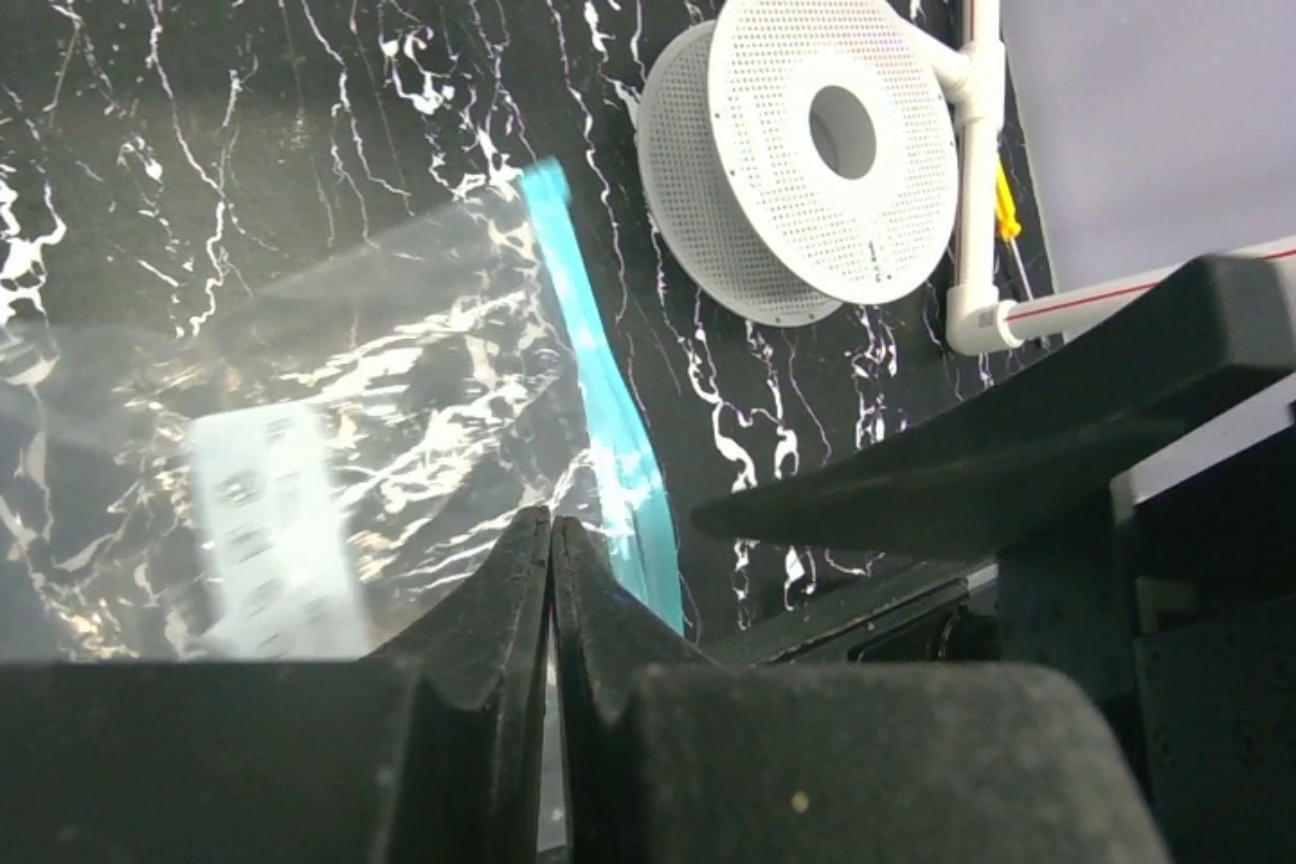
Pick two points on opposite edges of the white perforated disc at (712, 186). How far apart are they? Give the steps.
Real size ≈ 17.2 cm
Opposite edges: (657, 63), (776, 325)
Apparent size = √((776 - 657)² + (325 - 63)²) = 288 px
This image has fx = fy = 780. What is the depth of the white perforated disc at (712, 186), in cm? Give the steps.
Depth = focal length · real size / apparent size = 780 · 17.2 / 288 = 46.6 cm
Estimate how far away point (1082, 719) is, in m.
0.03
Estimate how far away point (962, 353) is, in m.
0.58
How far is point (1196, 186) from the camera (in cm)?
60.2
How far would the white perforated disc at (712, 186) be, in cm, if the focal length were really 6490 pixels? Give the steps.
Depth = focal length · real size / apparent size = 6490 · 17.2 / 288 = 387.6 cm
